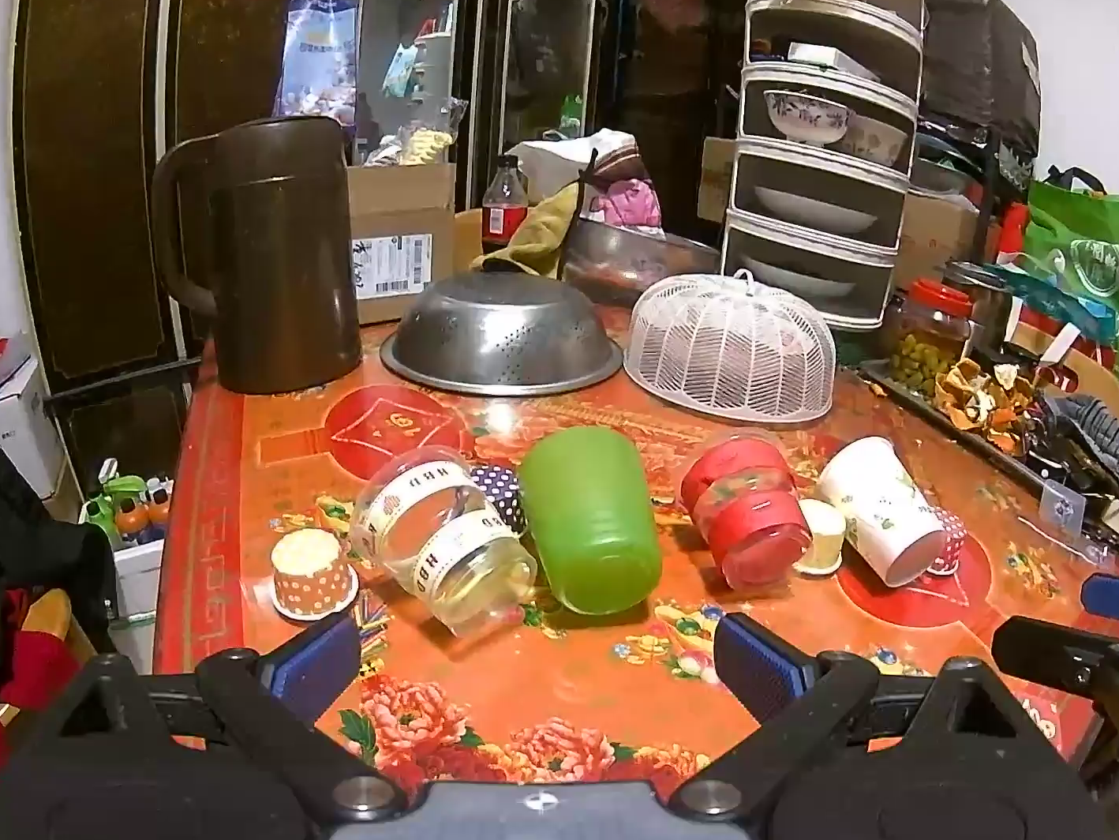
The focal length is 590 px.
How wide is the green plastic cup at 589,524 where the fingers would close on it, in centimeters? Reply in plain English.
The breadth of the green plastic cup at 589,524 is about 6.0 cm.
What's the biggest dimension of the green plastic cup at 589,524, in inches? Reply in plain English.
End to end, the green plastic cup at 589,524 spans about 3.8 in.
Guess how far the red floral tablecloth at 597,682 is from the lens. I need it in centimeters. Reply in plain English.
The z-distance from the camera to the red floral tablecloth at 597,682 is 25.7 cm.
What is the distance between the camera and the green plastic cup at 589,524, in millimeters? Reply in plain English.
Seen from the camera, the green plastic cup at 589,524 lies at a depth of 267 mm.
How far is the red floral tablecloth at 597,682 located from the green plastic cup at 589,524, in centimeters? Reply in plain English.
The red floral tablecloth at 597,682 and the green plastic cup at 589,524 are 7.3 cm apart.
